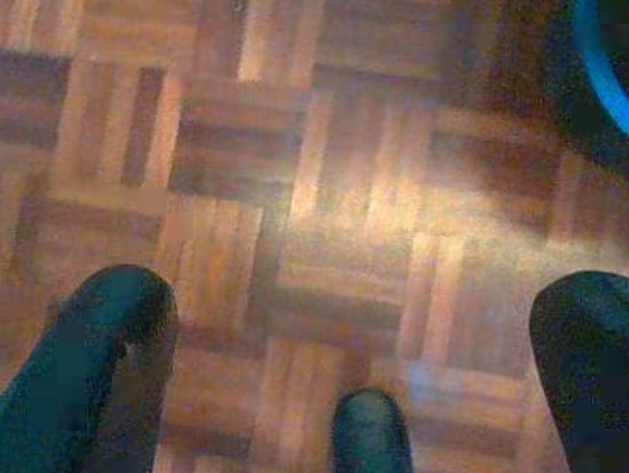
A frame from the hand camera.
What's the depth of the parquet floor at (x=267, y=202) in this frame? It's about 65.8 centimeters away.
Where along the depth axis is the surface at (x=178, y=228), counting from the camera? The surface at (x=178, y=228) sits about 66.2 centimeters away.
